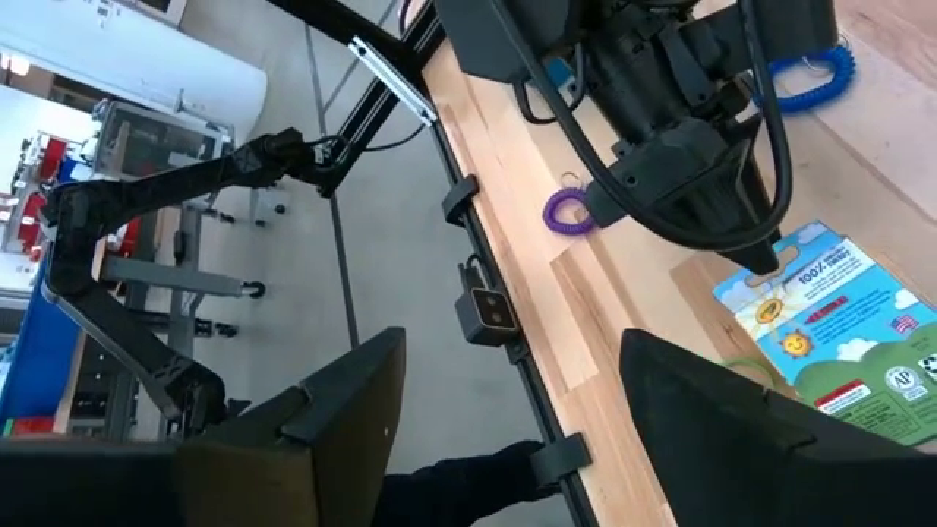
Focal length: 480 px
(1) How far ahead, along the approach direction, is the box at (838, 322) from the gripper fingers?
Solution: The box at (838, 322) is 126 millimeters ahead.
(2) In the left-right direction, how far is the box at (838, 322) from the fingers?
Solution: 184 millimeters right or so.
